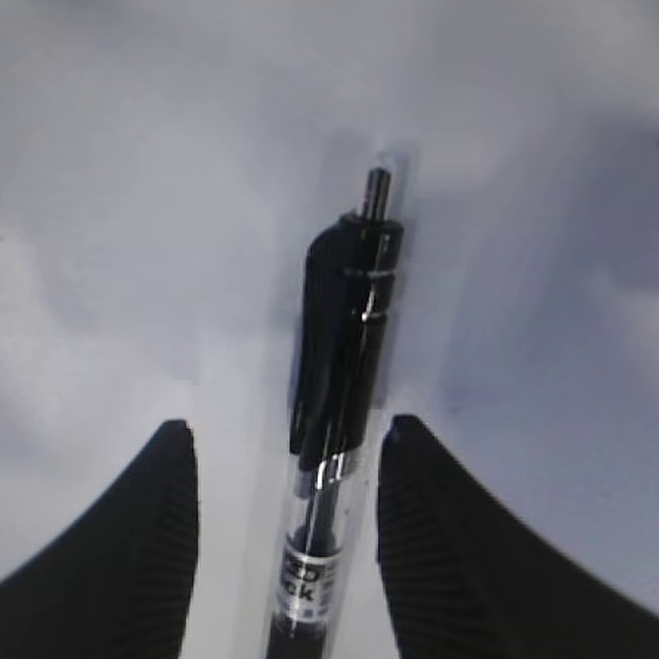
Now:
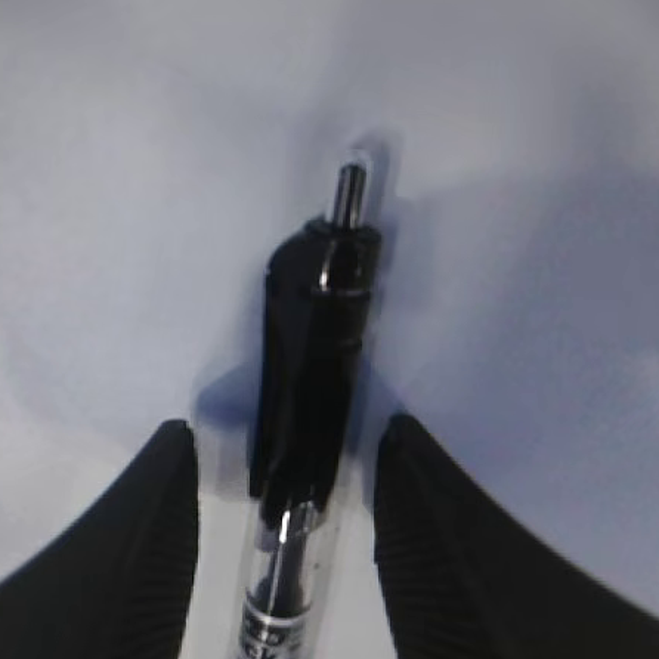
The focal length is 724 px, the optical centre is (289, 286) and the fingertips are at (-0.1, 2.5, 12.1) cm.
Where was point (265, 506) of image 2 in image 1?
[303, 458]
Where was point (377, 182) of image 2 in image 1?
[400, 182]
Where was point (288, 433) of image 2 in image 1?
[324, 392]
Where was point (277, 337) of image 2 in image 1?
[314, 312]
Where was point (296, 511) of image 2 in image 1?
[330, 462]
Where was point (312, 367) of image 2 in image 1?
[345, 335]
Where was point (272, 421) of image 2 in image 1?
[309, 386]
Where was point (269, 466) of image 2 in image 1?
[307, 423]
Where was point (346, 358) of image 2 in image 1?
[374, 328]
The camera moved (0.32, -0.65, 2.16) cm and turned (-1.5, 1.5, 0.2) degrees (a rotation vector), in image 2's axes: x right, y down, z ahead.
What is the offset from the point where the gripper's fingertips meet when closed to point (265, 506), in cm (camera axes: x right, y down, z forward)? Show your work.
In image 1: (303, 458)
Lens distortion: small
Corrected for the turn = (303, 458) rotated by (1.5, -1.5, -0.2) degrees = (285, 438)
Shift in y = 438 - 506 = -68 px
Pixels from centre = 438 - 286 = 152 px
Depth = (focal length * move down - pixels from centre * move ahead) / shift = (724 * (-0.65) - 152 * 2.16) / (-68) = (-470.6 - 328.32) / (-68) = -798.92 / (-68) = 11.7 cm
Right of the camera = (x - centre x) * depth / focal length = (265 - 289) * 11.7 / 724 = -0.4 cm
Down from the camera = (y - centre y) * depth / focal length = (506 - 286) * 11.7 / 724 = 3.6 cm
Offset = (right, down, depth) - fingertips = (-0.4, 3.6, 11.7) - (-0.1, 2.5, 12.1) = (-0.3, 1.1, -0.4) cm
If I closed now, would that point be between the fingertips? yes
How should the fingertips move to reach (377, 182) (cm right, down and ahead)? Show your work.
In image 1: (400, 182)
Lens distortion: small
Corrected for the turn = (400, 182) rotated by (1.5, -1.5, -0.2) degrees = (381, 163)
Shift in y = 163 - 182 = -19 px
Pixels from centre = 163 - 286 = -123 px
Depth = (focal length * move down - pixels from centre * move ahead) / shift = (724 * (-0.65) - (-123) * 2.16) / (-19) = (-470.6 - (-265.68)) / (-19) = -204.92 / (-19) = 10.8 cm
Right of the camera = (x - centre x) * depth / focal length = (377 - 289) * 10.8 / 724 = 1.3 cm
Down from the camera = (y - centre y) * depth / focal length = (182 - 286) * 10.8 / 724 = -1.6 cm
Offset = (right, down, depth) - fingertips = (1.3, -1.6, 10.8) - (-0.1, 2.5, 12.1) = (1.4, -4.1, -1.3) cm
If I closed now, would that point be between the fingertips? no
